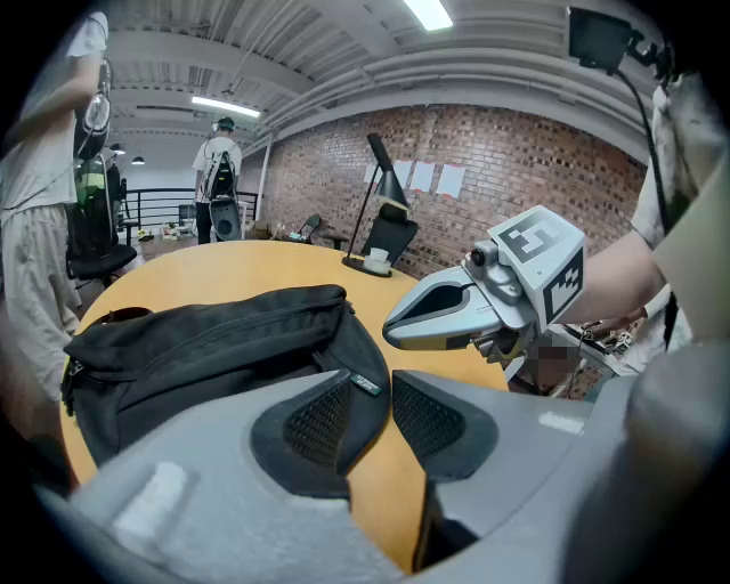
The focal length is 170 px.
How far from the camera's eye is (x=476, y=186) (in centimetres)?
121.2

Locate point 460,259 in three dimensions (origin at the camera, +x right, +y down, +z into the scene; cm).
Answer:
(84.7, -27.7, 143.0)

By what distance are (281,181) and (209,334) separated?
404.8 centimetres

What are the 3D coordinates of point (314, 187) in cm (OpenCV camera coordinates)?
(-82.7, -163.4, 244.6)

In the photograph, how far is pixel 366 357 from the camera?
0.22 meters

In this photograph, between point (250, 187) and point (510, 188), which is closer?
point (510, 188)

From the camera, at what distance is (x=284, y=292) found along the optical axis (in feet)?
0.75

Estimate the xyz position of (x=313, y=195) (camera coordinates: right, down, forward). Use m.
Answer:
(-0.851, -1.517, 2.494)

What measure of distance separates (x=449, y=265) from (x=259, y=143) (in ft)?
17.64

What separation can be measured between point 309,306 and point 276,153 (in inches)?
184.43

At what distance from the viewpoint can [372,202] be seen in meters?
1.89

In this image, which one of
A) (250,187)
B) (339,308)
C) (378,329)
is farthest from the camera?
(250,187)

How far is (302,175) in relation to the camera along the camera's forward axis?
2.57 m

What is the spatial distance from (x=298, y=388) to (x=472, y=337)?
0.14m

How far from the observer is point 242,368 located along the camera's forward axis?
0.14 m

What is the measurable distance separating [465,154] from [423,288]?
1793 millimetres

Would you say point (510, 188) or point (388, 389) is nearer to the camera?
point (388, 389)

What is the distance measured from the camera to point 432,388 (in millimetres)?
79

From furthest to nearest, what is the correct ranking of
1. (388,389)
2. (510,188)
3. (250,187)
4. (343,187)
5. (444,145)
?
(250,187) → (343,187) → (444,145) → (510,188) → (388,389)

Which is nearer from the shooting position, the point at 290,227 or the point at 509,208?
the point at 509,208

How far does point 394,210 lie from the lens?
129.6 centimetres

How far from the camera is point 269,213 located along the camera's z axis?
3.50 meters

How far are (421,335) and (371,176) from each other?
2.18 metres
